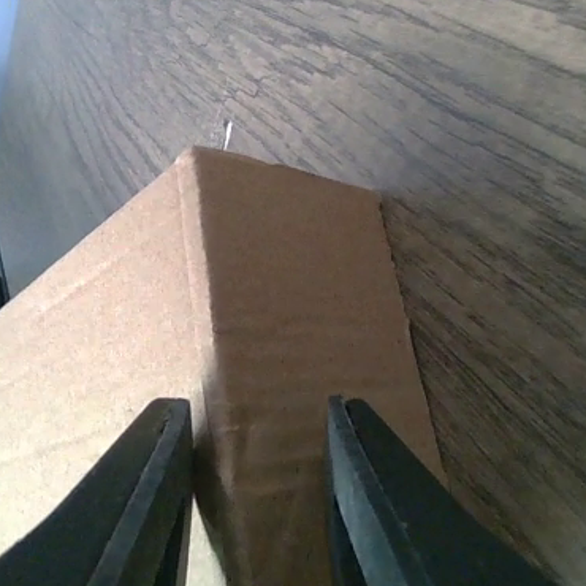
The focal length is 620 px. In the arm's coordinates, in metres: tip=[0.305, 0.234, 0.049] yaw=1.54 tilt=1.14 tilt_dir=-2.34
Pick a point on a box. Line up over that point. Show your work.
Box: at (236, 293)
Going straight down, the gripper lands at: (281, 431)
Error right in the image: about 0.000 m
Error up in the image: about 0.021 m
Image right, in the arm's axes = (cos(yaw), sin(yaw)) = (cos(1.54), sin(1.54)) = (0.031, 1.000)
Image up, in the arm's axes = (-sin(yaw), cos(yaw)) = (-1.000, 0.031)
Move = error right * image right + error up * image up = 0.000 * (0.031, 1.000) + 0.021 * (-1.000, 0.031) = (-0.021, 0.001) m
Target = tip + move = (0.305, 0.234) + (-0.021, 0.001) = (0.284, 0.235) m
Length of the move = sqrt((-0.021)^2 + 0.001^2) = 0.021 m
Already lined up (within 0.02 m)? 0.021 >= 0.02, so no
